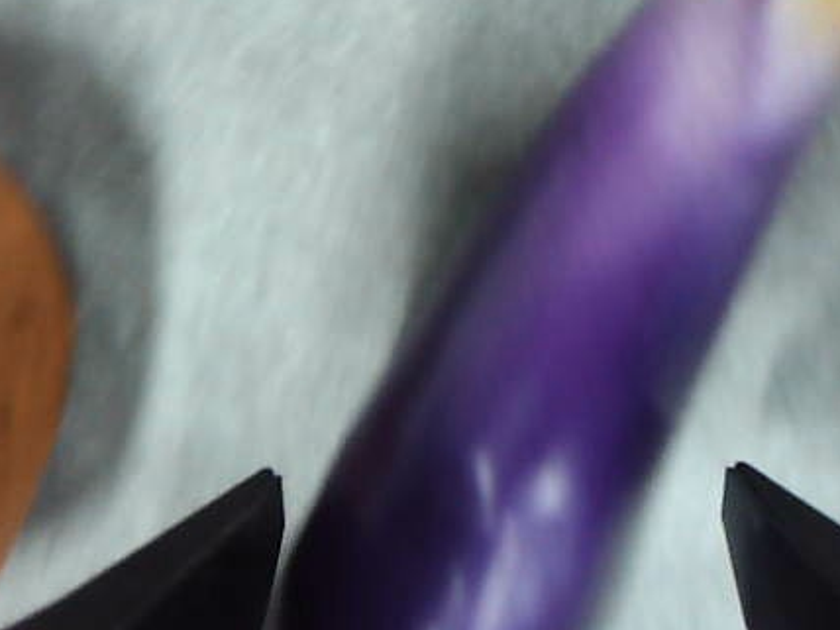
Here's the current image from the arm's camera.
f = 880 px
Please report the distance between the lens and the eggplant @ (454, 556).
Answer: around 4.0 in
